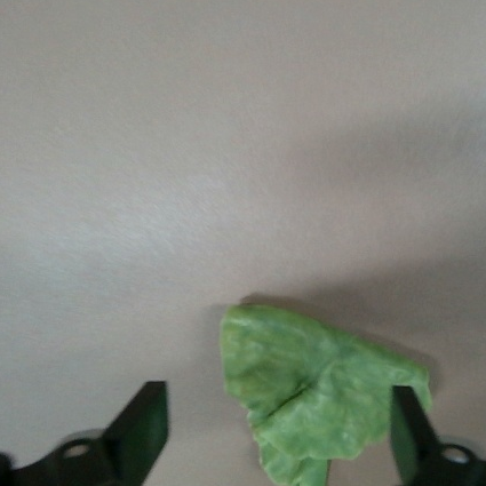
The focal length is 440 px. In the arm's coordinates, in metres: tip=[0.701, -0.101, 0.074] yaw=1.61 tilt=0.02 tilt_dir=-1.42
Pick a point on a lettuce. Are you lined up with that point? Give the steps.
Lettuce: at (320, 403)
Where the gripper would land: (289, 363)
Error right in the image ~ 0.015 m
Error up in the image ~ -0.022 m
Image right, in the arm's axes = (cos(yaw), sin(yaw)) = (cos(1.61), sin(1.61)) = (-0.039, 0.999)
Image up, in the arm's axes = (-sin(yaw), cos(yaw)) = (-0.999, -0.039)
Move = error right * image right + error up * image up = 0.015 * (-0.039, 0.999) + (-0.022) * (-0.999, -0.039) = (0.021, 0.016) m
Target = tip + move = (0.701, -0.101) + (0.021, 0.016) = (0.722, -0.085) m
Length of the move = sqrt(0.021**2 + 0.016**2) = 0.026 m
Lined up (within 0.02 m)? 0.026 >= 0.02, so no
